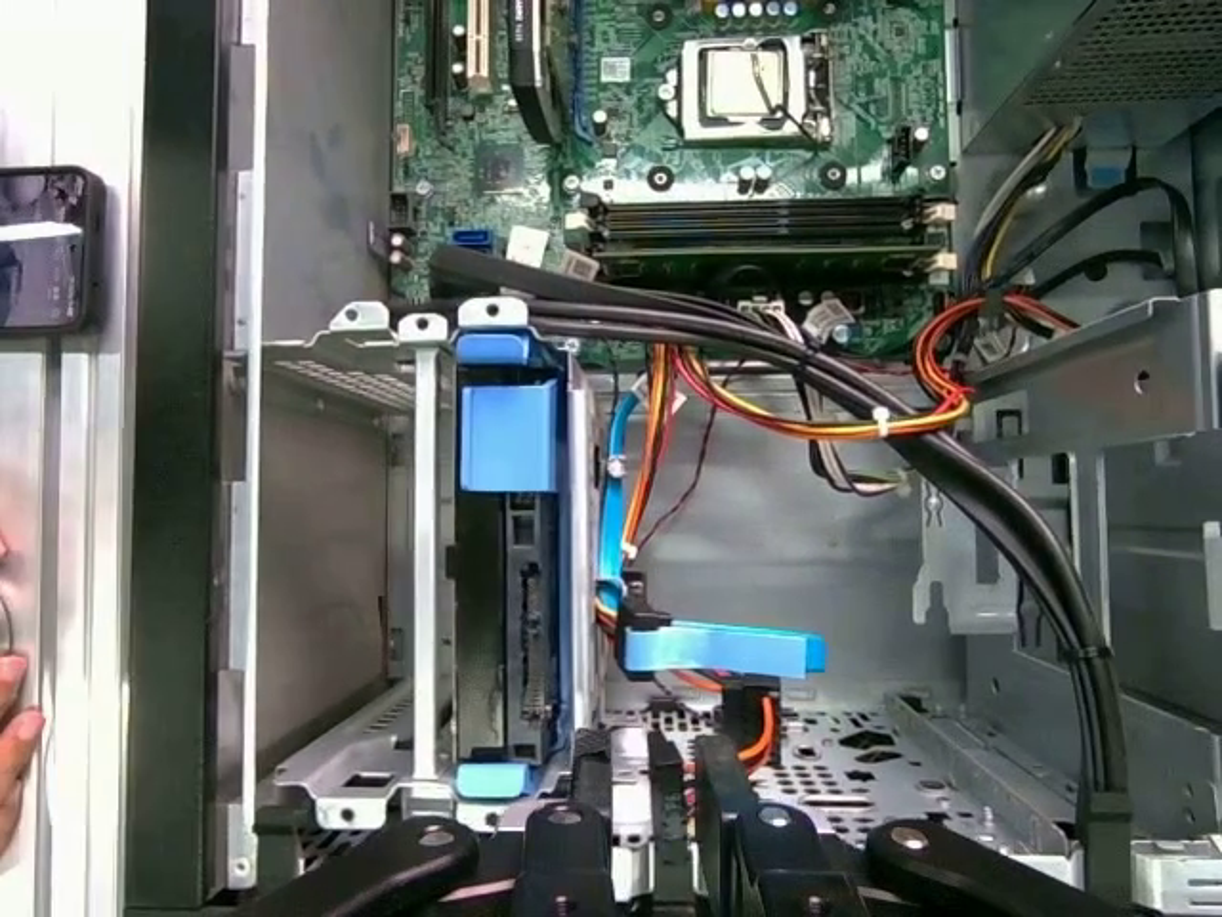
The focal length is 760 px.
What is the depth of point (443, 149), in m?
0.334
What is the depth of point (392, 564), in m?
0.339
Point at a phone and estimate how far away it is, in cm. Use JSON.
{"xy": [52, 209], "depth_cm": 34.8}
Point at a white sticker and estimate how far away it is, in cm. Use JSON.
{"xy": [617, 67], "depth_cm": 33.2}
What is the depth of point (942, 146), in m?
0.322
